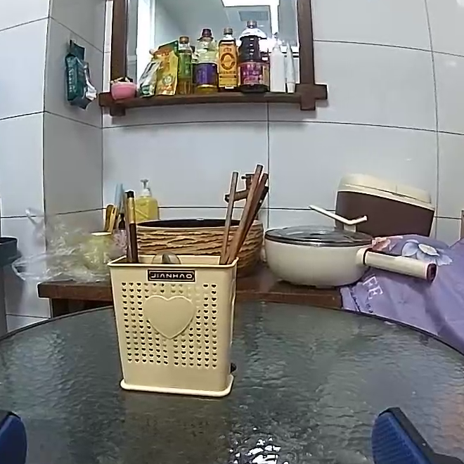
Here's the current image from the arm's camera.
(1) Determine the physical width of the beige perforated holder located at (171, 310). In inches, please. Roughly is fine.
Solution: 5 in
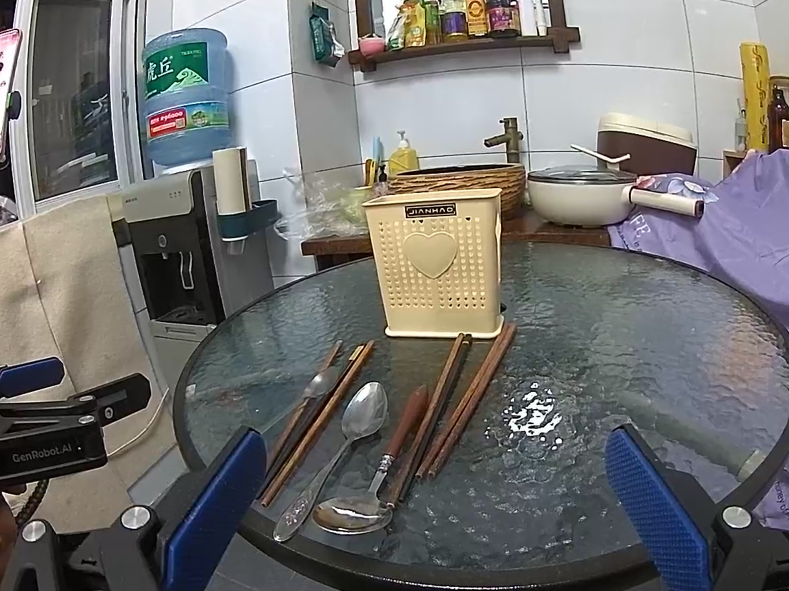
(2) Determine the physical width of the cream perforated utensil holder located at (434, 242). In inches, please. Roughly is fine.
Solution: 5 in
